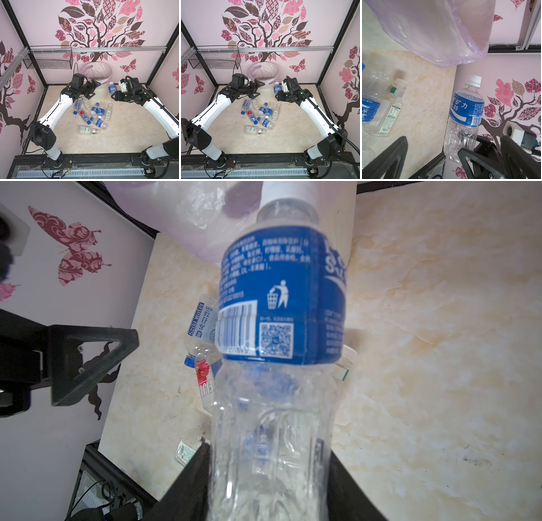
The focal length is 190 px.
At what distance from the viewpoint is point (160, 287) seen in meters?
0.611

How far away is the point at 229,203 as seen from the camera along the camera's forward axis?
141 mm

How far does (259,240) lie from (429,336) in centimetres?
33.9

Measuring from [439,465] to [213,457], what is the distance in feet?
1.117

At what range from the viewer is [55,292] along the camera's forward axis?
525mm

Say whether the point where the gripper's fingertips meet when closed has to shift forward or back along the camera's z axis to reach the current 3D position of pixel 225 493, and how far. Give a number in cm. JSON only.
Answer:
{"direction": "back", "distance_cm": 2.8}

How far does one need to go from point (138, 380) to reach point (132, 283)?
34.3 cm

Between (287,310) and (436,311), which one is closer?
(287,310)

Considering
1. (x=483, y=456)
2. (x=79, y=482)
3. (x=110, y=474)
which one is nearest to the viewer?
(x=483, y=456)

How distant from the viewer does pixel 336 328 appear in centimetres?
7.2

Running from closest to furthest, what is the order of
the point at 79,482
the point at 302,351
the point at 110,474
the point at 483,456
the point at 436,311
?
the point at 302,351 → the point at 483,456 → the point at 436,311 → the point at 110,474 → the point at 79,482

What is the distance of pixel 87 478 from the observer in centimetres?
58.5

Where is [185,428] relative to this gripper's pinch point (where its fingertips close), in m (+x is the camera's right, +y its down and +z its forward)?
(-0.188, 0.145, 0.368)

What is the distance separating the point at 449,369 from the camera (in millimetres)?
273

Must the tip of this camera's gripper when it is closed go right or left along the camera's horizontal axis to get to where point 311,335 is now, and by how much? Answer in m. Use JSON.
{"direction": "right", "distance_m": 0.018}

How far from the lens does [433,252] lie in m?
0.308

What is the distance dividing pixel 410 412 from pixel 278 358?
320 mm

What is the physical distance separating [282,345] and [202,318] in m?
0.393

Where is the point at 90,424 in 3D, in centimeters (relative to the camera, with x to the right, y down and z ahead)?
(-57.2, 25.8, 63.1)

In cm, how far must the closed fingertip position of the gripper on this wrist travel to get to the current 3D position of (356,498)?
4.6

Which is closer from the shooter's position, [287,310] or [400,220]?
[287,310]

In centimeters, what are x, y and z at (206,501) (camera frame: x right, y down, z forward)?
(-2.1, 5.6, 7.2)

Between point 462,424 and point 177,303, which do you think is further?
point 177,303

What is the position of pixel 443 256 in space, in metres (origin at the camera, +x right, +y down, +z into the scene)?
(0.286, -0.127, 0.301)

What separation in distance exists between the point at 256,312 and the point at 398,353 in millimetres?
322

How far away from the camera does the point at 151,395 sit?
0.534 metres

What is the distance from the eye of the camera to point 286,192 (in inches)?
3.37
